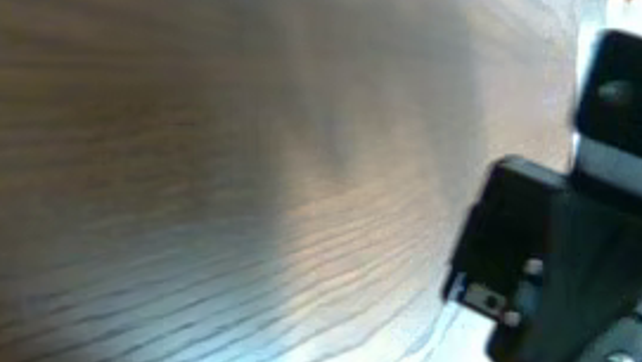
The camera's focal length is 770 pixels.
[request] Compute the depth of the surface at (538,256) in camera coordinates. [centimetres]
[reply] About 28.4 centimetres from the camera.
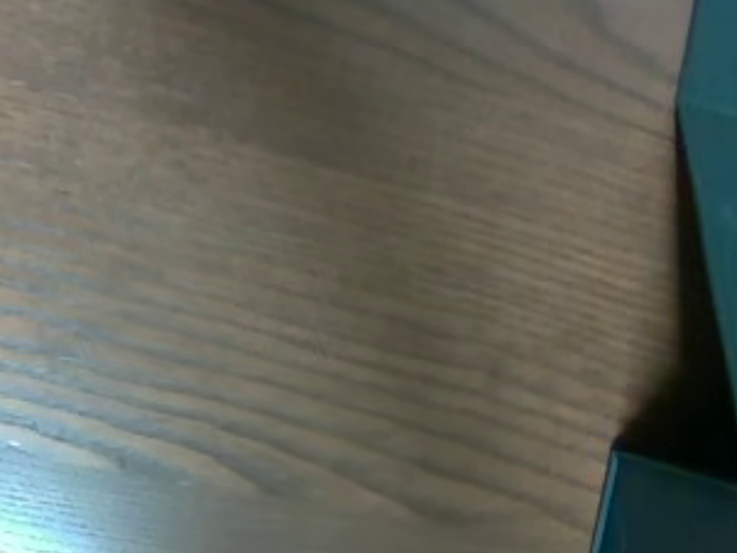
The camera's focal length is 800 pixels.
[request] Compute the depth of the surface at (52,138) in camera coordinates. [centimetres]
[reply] About 30.5 centimetres from the camera.
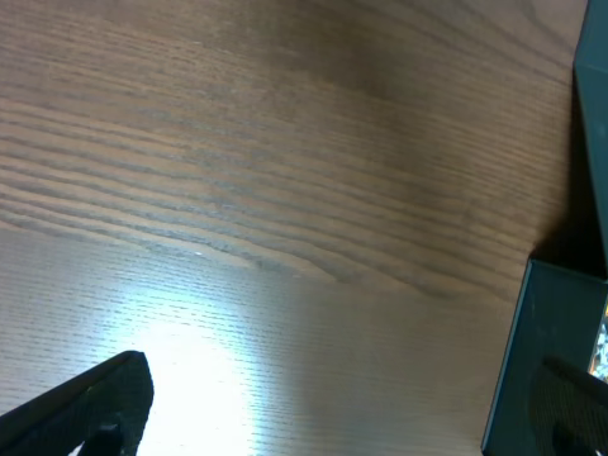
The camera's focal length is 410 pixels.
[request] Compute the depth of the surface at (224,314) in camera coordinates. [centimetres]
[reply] About 30.8 centimetres from the camera.
